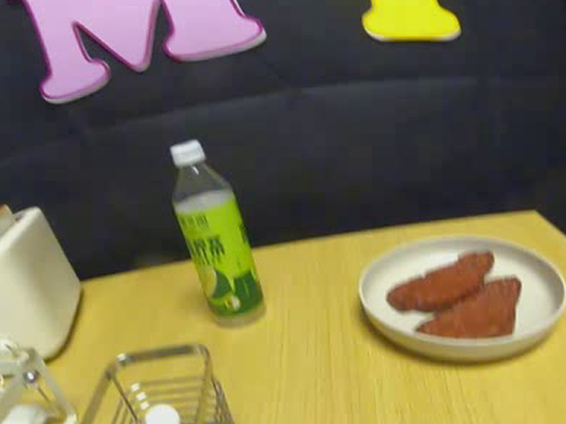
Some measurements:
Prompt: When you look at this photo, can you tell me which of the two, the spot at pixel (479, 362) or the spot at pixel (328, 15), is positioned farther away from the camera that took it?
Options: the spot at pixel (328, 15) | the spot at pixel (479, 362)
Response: the spot at pixel (328, 15)

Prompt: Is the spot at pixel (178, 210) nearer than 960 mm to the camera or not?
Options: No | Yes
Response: Yes

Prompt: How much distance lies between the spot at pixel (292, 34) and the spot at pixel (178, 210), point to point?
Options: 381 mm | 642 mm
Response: 381 mm

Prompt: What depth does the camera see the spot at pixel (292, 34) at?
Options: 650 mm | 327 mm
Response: 650 mm

